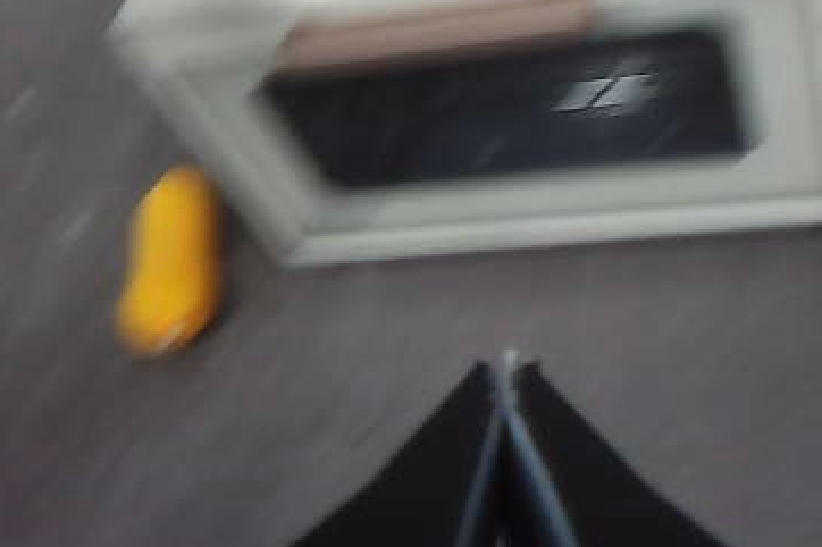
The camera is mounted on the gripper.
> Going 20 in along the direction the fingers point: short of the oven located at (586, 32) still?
No
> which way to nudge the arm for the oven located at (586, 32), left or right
right
